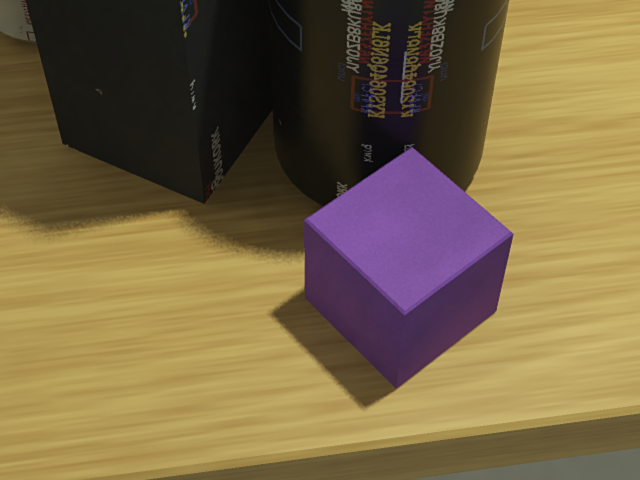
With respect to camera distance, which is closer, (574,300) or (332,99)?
(332,99)

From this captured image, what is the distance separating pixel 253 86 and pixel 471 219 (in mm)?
103

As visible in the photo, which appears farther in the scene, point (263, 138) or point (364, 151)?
point (263, 138)

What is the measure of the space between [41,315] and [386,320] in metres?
0.119

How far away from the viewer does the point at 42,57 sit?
0.409 m

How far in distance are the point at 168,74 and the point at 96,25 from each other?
0.089 ft

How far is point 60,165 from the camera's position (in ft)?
1.447

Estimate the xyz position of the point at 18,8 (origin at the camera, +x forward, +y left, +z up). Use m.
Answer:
(0.458, 0.113, 0.087)

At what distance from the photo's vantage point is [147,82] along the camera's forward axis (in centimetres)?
39.0

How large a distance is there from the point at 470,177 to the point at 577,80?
0.236ft

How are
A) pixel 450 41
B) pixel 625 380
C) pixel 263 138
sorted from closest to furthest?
1. pixel 450 41
2. pixel 625 380
3. pixel 263 138

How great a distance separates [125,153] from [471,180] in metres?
0.124

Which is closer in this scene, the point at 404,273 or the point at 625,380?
the point at 404,273

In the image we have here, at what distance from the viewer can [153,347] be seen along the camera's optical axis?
396mm

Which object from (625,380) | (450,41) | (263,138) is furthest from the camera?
(263,138)

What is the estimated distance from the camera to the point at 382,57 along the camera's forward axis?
1.168ft

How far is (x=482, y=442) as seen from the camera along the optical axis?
38.5 centimetres

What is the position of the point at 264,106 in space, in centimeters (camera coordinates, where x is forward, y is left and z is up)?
(44.7, 2.0, 4.9)

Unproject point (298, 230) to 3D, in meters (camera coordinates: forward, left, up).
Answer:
(0.424, 0.007, 0.003)

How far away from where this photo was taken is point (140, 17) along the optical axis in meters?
0.367

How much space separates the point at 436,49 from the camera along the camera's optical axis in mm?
356

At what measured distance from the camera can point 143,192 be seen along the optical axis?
17.08 inches
